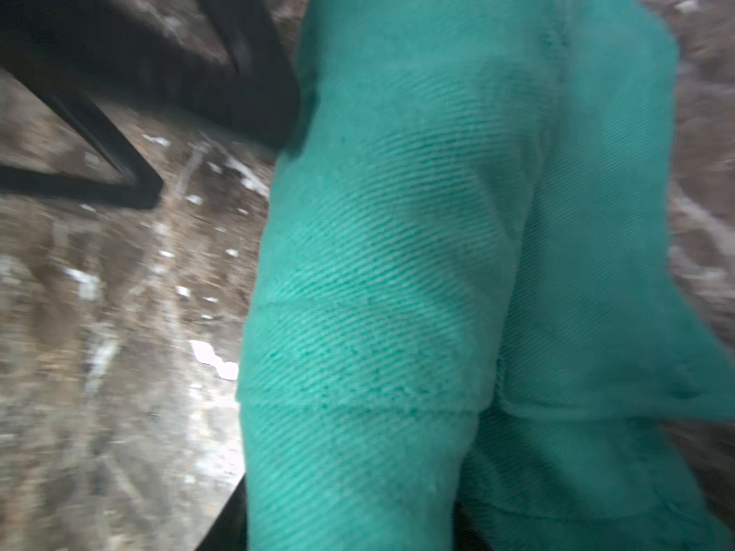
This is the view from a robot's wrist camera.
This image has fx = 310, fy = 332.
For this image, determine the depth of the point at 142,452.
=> ~5.7 inches
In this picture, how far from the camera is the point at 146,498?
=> ~5.5 inches
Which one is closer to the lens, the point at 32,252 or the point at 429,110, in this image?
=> the point at 429,110
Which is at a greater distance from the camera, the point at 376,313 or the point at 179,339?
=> the point at 179,339
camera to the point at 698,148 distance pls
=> ~6.3 inches
